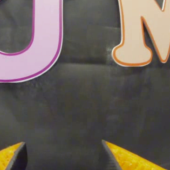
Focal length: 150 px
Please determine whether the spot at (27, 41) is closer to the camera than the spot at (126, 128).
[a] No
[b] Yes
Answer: b
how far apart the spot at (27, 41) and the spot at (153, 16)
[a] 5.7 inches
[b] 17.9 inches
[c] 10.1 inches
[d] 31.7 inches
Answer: c
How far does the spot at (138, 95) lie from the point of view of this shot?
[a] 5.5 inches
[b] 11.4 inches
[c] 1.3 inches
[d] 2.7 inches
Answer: b
